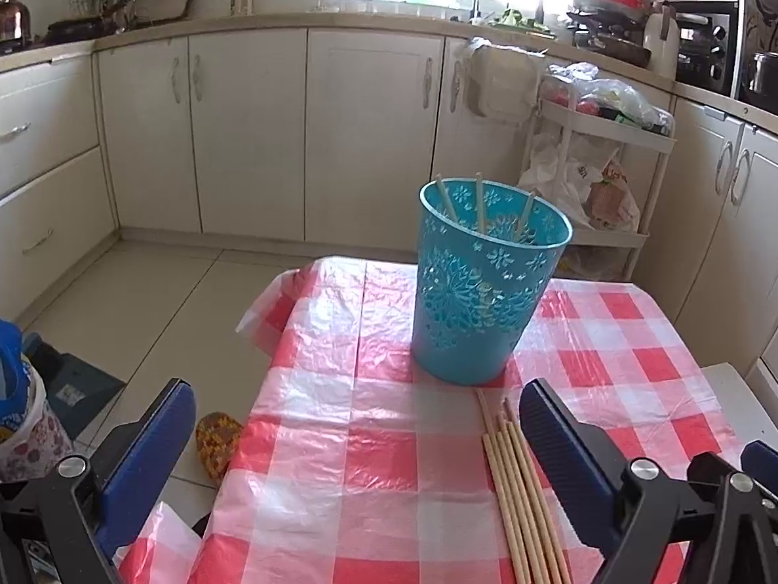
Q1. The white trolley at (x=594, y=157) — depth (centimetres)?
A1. 80.6 cm

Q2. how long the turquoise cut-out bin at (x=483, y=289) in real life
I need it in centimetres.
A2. 19.3 cm

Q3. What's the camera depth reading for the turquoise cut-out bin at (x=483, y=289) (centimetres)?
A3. 29.0 cm

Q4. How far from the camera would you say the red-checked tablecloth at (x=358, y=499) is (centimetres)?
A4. 25.2 cm

